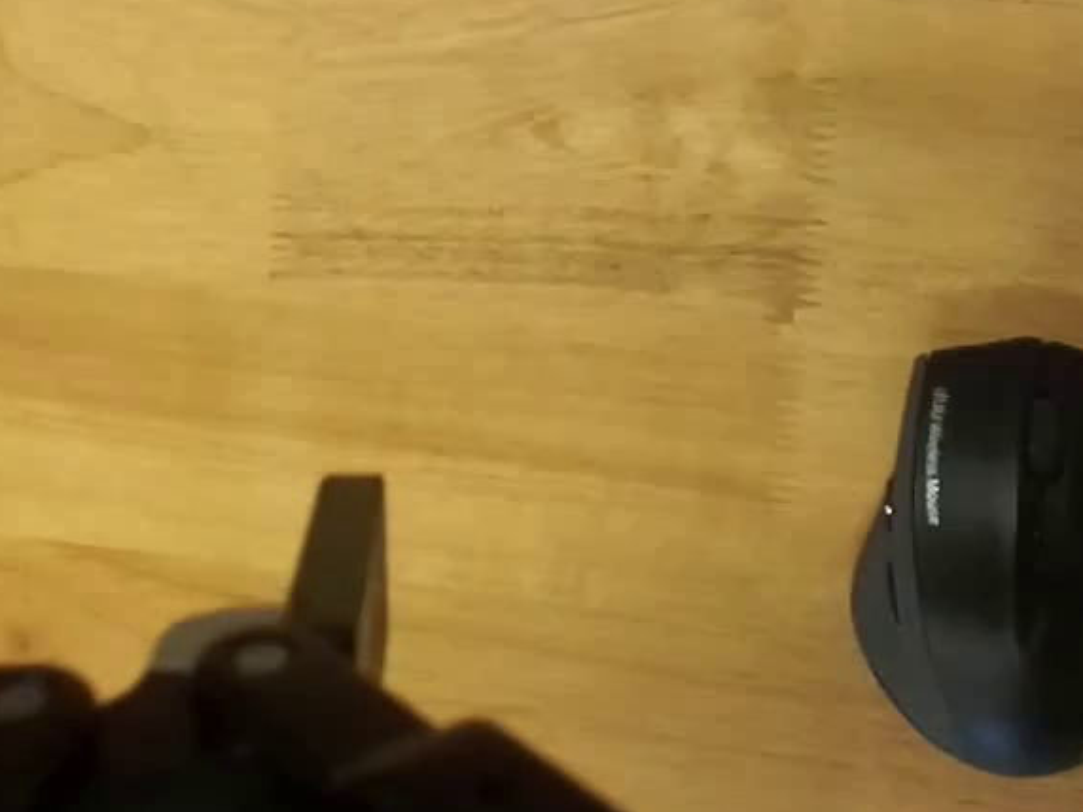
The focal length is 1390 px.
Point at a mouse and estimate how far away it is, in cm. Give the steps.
Pixel: (1042, 428)
Opposite edges: (983, 768), (1038, 338)
Span in the image = √((1038 - 983)² + (768 - 338)²) = 434 px
Real span ≈ 9.7 cm
Depth = focal length · real span / span in the image = 1390 · 9.7 / 434 = 31.1 cm
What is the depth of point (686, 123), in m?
0.33
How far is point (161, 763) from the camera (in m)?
0.11
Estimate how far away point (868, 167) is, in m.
0.32
